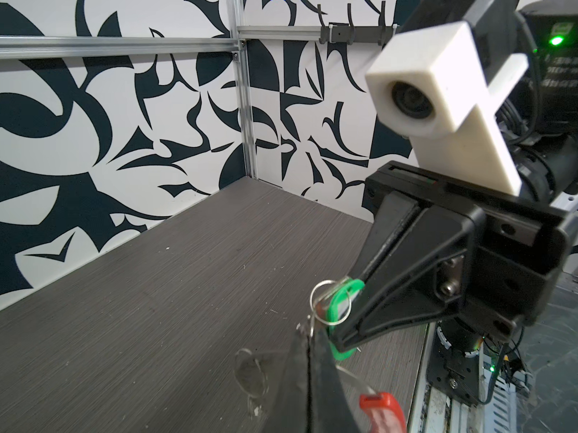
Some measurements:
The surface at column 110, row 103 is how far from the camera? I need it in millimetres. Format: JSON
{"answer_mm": 580}

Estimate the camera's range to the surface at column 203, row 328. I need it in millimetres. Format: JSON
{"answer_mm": 470}

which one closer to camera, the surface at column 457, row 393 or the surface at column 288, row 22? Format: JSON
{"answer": "surface at column 457, row 393"}

